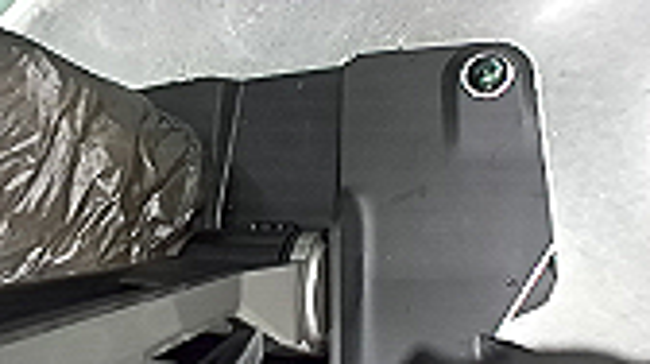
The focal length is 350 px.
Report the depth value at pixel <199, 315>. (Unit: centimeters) 20.7 cm, roughly.
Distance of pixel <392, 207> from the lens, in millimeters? It's 408 mm away.
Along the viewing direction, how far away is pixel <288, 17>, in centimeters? Depth: 71.7 cm.
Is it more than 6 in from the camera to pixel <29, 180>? Yes.
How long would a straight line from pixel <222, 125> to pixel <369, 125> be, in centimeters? Best guess: 22.3 cm.
